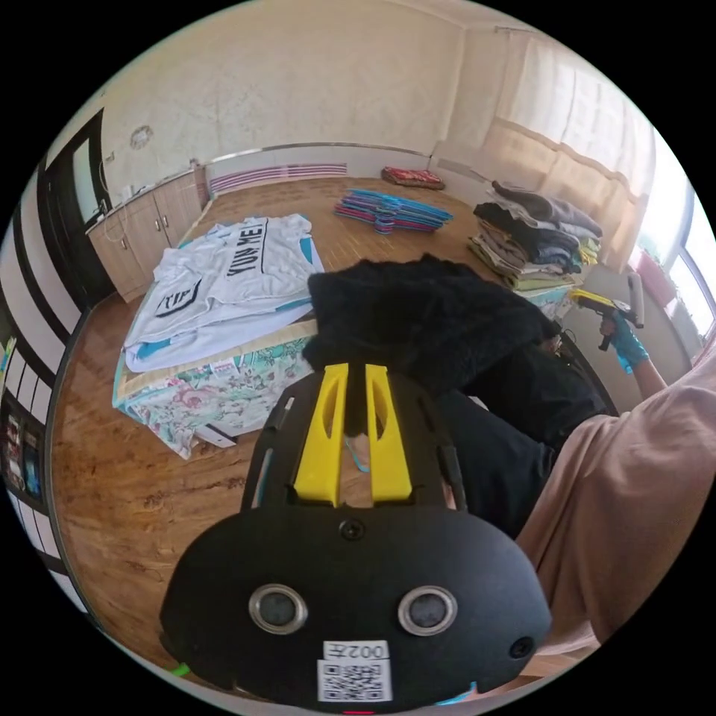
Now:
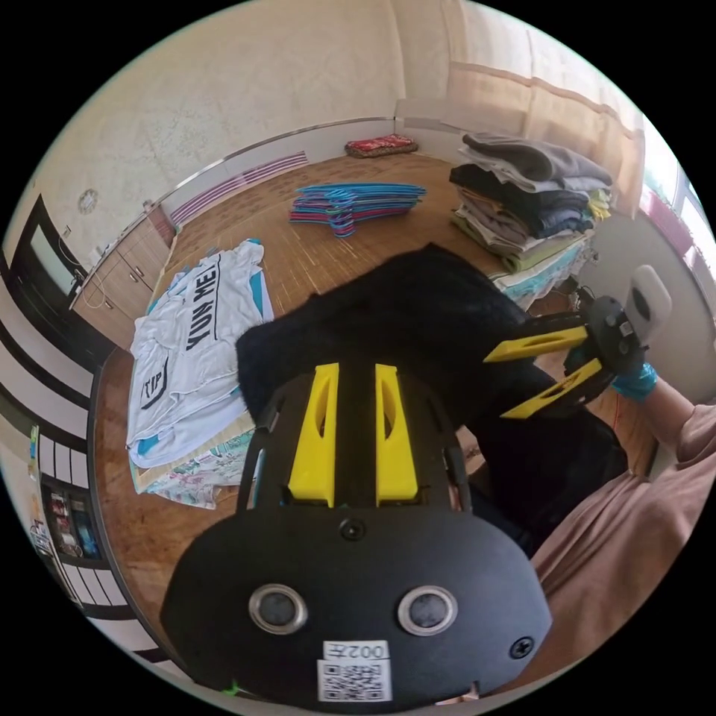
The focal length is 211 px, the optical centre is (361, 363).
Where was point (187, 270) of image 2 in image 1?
[228, 224]
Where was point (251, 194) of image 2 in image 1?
[292, 186]
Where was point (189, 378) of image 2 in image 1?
[227, 294]
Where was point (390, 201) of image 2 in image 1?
[424, 218]
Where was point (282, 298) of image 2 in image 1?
[331, 259]
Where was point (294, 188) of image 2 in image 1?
[334, 191]
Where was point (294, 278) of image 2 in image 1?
[341, 249]
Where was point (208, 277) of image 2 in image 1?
[253, 232]
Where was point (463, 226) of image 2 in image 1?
[477, 250]
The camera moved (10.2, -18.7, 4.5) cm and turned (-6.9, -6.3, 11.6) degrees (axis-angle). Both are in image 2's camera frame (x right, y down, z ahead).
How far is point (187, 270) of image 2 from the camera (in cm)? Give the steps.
In image 1: (228, 224)
Lens distortion: too large to triangulate
Estimated depth ~ 67.2 cm
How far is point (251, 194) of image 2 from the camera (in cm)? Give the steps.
In image 1: (292, 186)
Lens distortion: too large to triangulate
Estimated depth ~ 113.3 cm
